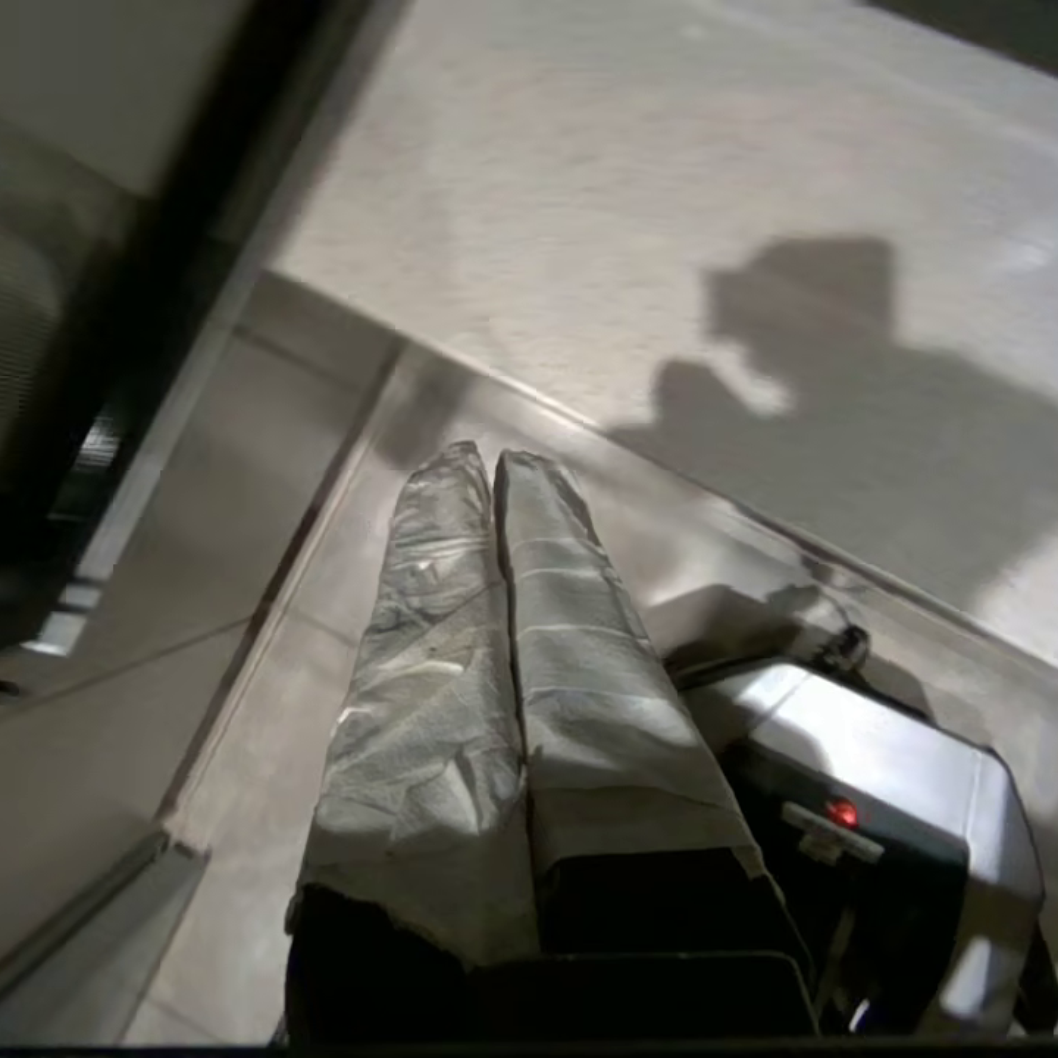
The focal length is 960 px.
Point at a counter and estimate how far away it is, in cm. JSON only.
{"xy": [776, 190], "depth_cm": 38.6}
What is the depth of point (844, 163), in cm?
38.1
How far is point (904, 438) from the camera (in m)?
0.385
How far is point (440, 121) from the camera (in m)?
0.400
